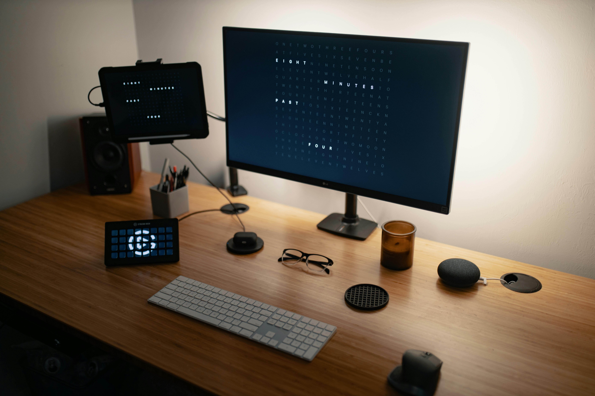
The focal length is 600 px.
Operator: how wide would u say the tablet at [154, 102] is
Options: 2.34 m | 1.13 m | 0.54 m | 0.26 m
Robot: 0.26 m
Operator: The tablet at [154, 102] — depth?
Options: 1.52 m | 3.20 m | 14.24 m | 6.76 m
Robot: 1.52 m
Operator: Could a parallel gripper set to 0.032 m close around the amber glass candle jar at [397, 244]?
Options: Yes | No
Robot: No
